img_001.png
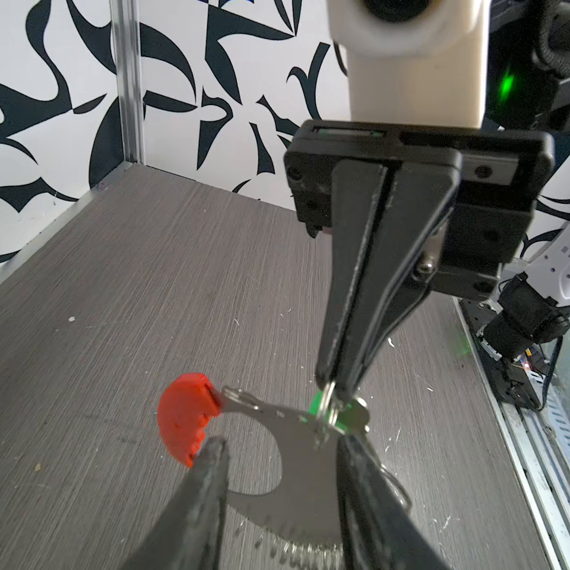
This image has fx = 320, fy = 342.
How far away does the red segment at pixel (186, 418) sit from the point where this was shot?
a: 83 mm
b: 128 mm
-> b
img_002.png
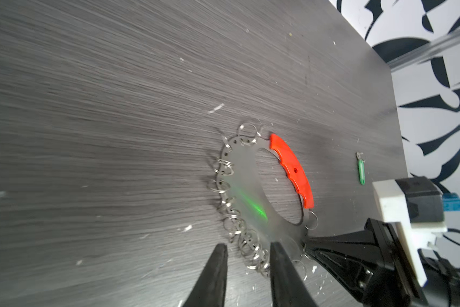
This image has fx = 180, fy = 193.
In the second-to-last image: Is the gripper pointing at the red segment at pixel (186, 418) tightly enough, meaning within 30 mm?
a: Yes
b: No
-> b
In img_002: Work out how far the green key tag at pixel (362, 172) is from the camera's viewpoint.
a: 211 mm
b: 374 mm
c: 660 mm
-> b
